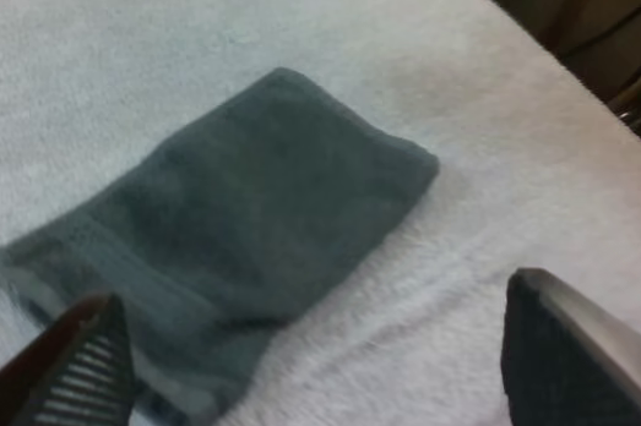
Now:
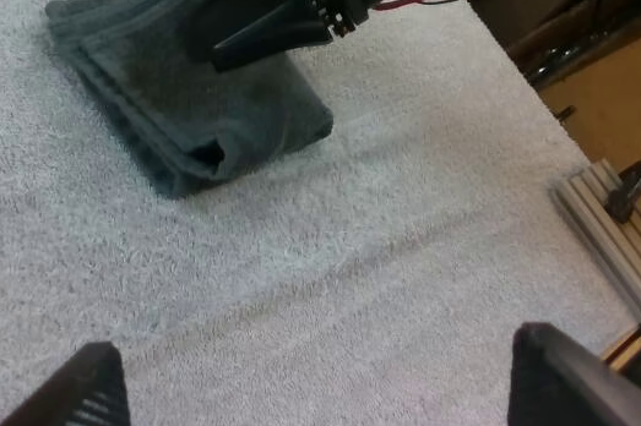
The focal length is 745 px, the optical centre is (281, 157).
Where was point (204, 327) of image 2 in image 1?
out of view
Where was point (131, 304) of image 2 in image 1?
out of view
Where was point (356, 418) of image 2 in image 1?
out of view
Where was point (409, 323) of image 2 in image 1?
out of view
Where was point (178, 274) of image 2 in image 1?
out of view
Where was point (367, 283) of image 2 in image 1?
out of view
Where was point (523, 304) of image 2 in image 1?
out of view
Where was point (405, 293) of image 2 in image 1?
out of view
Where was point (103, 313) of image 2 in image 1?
out of view
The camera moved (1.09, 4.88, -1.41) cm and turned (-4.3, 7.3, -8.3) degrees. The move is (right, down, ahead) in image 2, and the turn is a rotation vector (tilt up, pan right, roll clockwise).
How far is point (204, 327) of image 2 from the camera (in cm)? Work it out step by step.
Same point in image 1: out of view, so can't triangulate
Depth by eye ≈ 35.0 cm
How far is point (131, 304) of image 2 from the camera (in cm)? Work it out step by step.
Same point in image 1: out of view, so can't triangulate
Depth by eye ≈ 33.9 cm
